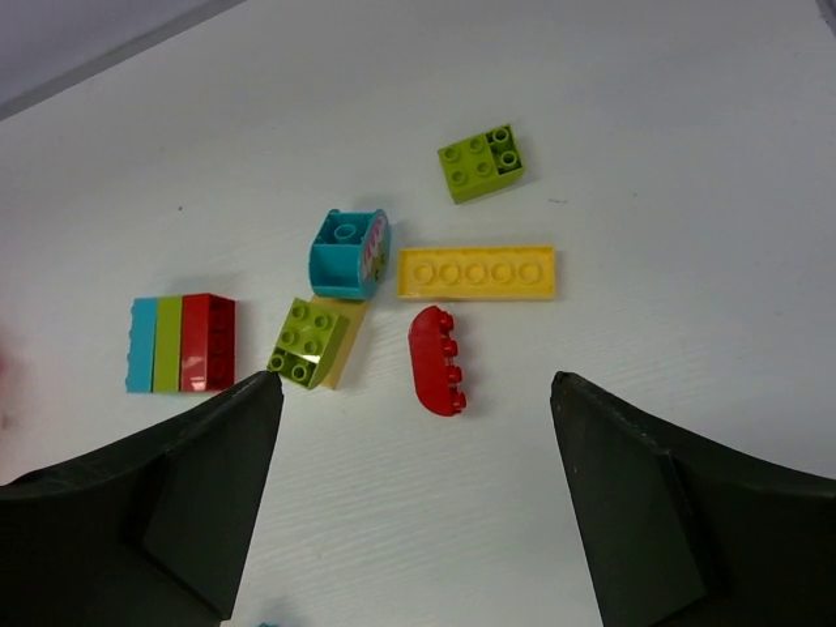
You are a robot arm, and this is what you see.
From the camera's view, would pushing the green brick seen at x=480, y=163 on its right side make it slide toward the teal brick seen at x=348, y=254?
yes

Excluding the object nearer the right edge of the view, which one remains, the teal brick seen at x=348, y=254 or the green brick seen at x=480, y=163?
the teal brick

